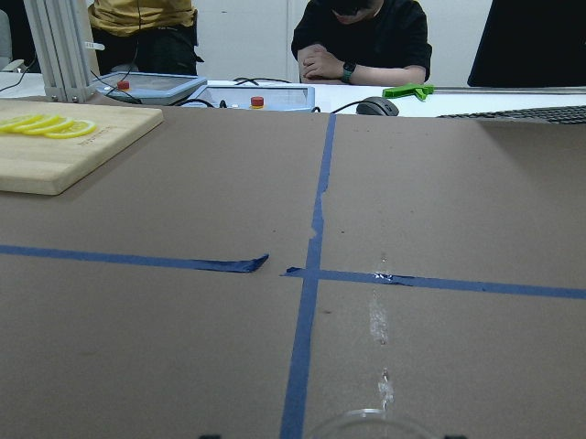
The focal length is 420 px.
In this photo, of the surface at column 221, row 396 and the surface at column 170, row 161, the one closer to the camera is the surface at column 221, row 396.
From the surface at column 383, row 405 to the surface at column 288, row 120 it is 46.9 cm.
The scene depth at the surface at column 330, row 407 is 20.0 cm.
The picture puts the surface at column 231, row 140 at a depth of 52.5 cm.
